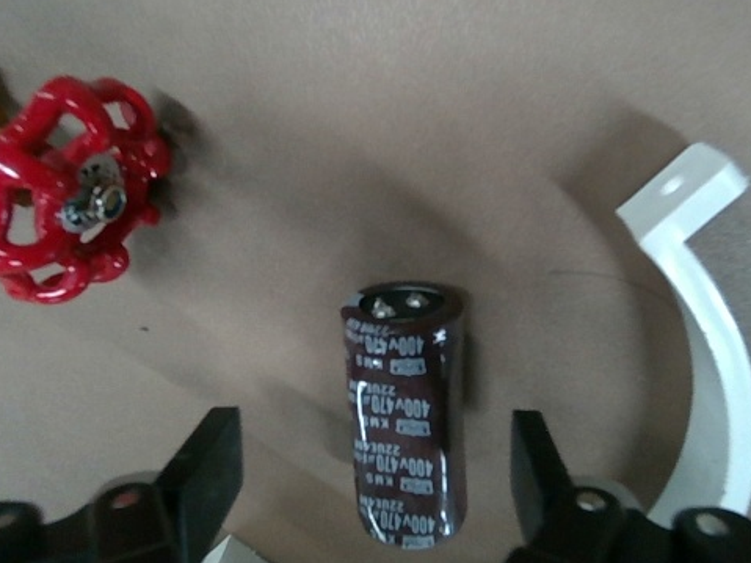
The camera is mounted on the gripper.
### If the white curved bracket at (701, 182) were slid straight up to the top edge of the photo, would it still be in the left half?
No.

### A scanner reads this picture one horizontal line at a time, beginning with the top line. Which of the capacitor at (402, 326) or the white curved bracket at (701, 182) does it reach first?
The white curved bracket.

### In the camera image, which way should you move to go from the white curved bracket at (701, 182) toward the red-handled brass valve at (85, 187), right or left?
Left.

### Suppose the capacitor at (402, 326) and the red-handled brass valve at (85, 187) switched positions. On which side of the capacitor at (402, 326) would the red-handled brass valve at (85, 187) then be, left or right?
Right.

